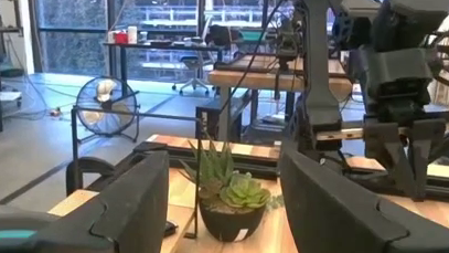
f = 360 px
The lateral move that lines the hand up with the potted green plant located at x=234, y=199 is 1.5 inches right.
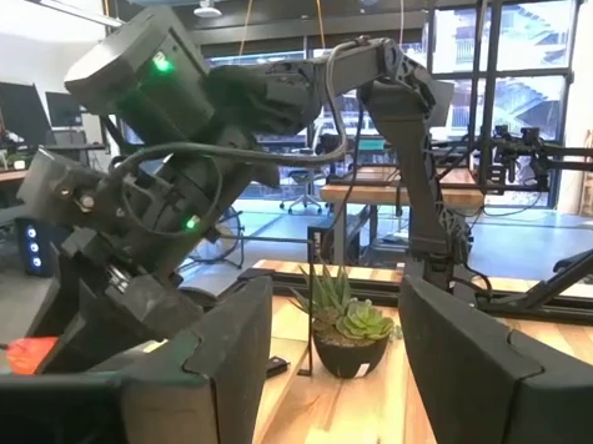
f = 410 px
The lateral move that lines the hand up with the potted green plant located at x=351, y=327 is 1.8 inches right.
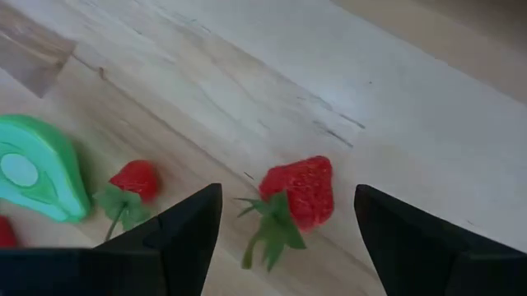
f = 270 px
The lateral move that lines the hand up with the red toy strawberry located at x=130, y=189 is 2.9 inches left.
